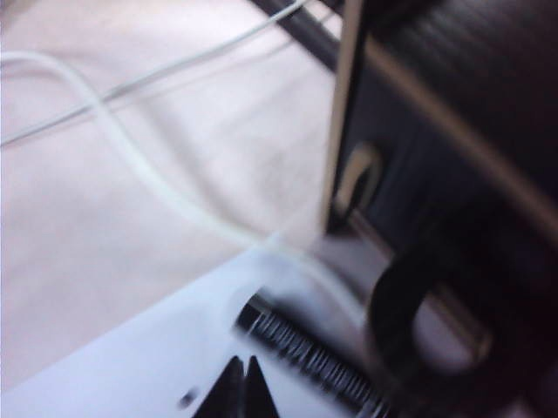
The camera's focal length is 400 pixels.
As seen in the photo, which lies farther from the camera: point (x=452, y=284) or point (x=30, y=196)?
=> point (x=30, y=196)
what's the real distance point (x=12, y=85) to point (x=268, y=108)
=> about 14.3 cm
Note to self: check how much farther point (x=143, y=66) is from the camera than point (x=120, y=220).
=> about 3.9 cm
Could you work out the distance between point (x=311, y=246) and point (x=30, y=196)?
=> about 13.5 cm
